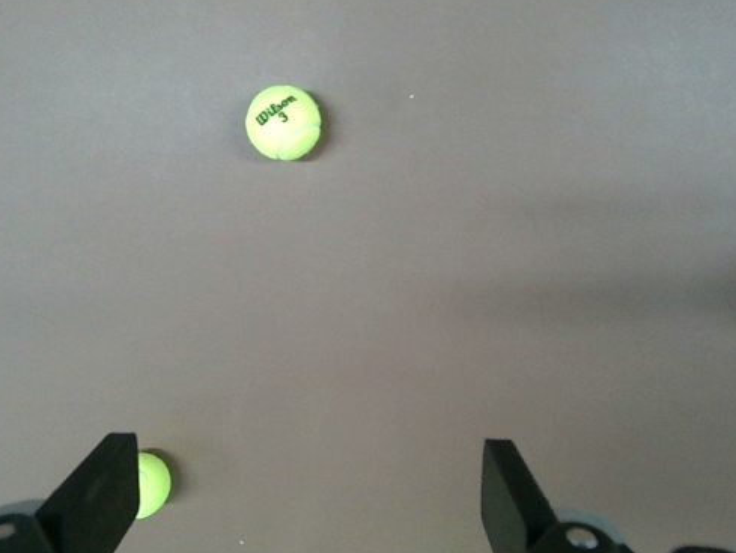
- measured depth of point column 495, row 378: 0.62 m
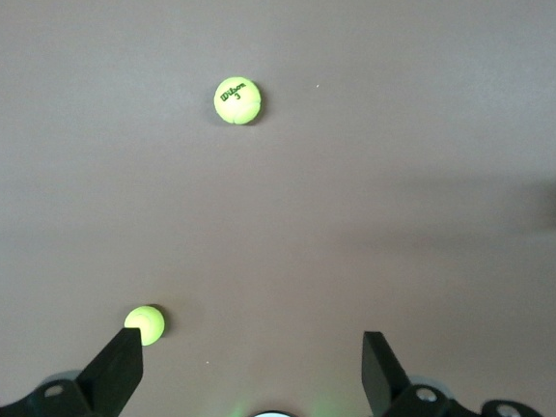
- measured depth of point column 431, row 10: 0.54 m
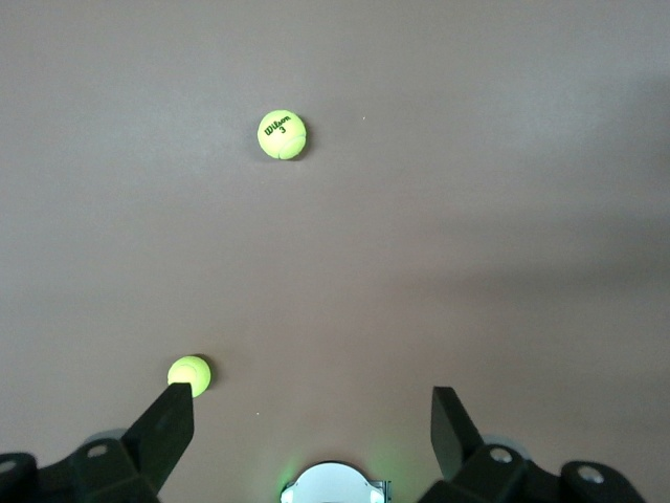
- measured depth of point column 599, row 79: 0.59 m
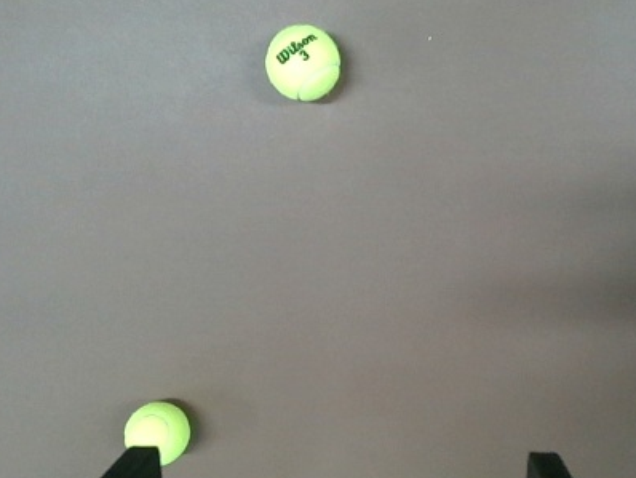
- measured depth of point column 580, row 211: 0.61 m
